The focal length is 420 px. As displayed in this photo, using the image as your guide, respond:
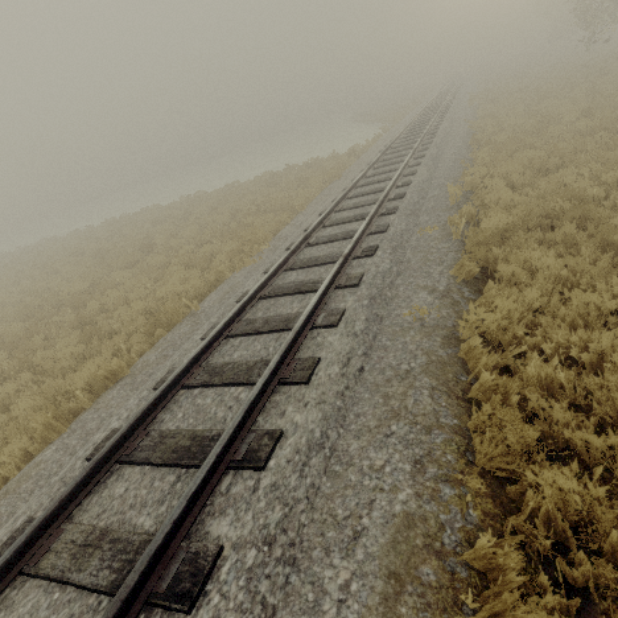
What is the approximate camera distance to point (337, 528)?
3.58m

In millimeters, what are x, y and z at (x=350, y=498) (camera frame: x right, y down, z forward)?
(372, 1624, 3778)

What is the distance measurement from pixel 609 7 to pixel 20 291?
32.7m

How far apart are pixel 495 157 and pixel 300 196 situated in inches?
280

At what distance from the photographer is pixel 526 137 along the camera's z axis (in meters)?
12.9

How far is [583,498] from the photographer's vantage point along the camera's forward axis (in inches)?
127

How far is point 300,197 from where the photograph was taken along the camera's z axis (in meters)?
15.9

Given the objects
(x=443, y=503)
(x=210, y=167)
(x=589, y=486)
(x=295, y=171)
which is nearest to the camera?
(x=589, y=486)

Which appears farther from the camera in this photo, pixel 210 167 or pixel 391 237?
pixel 210 167

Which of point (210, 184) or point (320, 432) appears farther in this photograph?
point (210, 184)

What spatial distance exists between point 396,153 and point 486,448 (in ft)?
50.9

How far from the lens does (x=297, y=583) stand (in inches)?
131

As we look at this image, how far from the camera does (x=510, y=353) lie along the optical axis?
504cm

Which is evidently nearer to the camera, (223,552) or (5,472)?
(223,552)

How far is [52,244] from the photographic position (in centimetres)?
2767

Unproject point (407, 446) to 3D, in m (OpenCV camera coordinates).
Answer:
(0.94, 1.29, 4.06)

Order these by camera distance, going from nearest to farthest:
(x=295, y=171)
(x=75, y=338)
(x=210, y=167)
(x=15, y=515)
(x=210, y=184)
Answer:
(x=15, y=515) → (x=75, y=338) → (x=295, y=171) → (x=210, y=184) → (x=210, y=167)

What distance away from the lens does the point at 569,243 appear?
22.7ft

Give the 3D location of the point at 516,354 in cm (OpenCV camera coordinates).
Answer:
(268, 57, 534)
